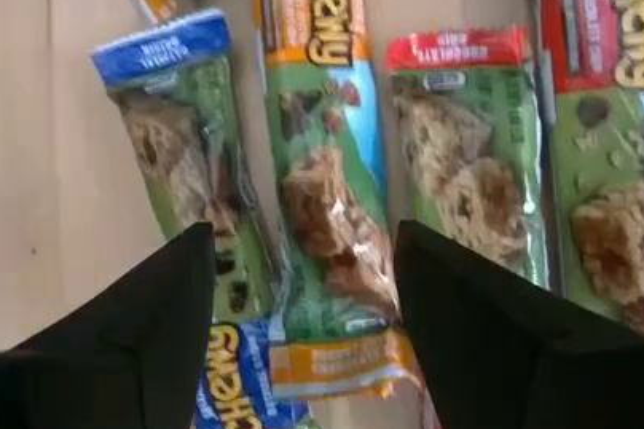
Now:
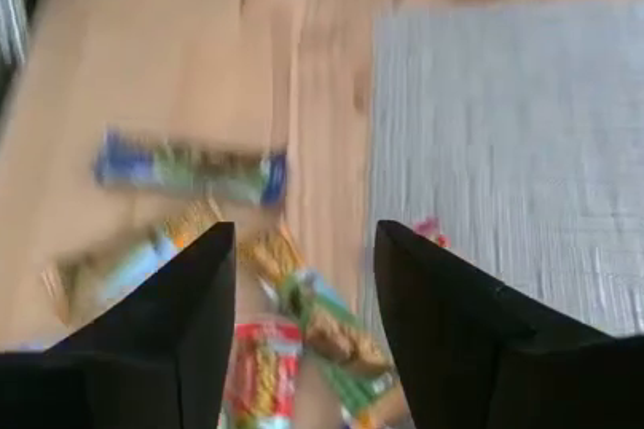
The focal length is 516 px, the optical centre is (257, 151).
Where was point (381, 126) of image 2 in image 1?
out of view
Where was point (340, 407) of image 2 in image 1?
out of view
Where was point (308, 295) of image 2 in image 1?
out of view
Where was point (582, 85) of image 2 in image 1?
out of view
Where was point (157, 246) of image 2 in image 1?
out of view
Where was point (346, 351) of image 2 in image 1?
out of view
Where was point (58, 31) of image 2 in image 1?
out of view
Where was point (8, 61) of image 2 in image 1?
out of view
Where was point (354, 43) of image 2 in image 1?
out of view
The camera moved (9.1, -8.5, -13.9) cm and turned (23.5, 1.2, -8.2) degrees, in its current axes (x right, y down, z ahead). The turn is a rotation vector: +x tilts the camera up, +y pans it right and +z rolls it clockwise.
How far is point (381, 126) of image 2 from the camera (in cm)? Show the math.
In image 1: out of view, so can't triangulate
Estimated depth: about 33.8 cm
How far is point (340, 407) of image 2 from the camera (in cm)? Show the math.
In image 1: out of view, so can't triangulate
Estimated depth: about 26.5 cm
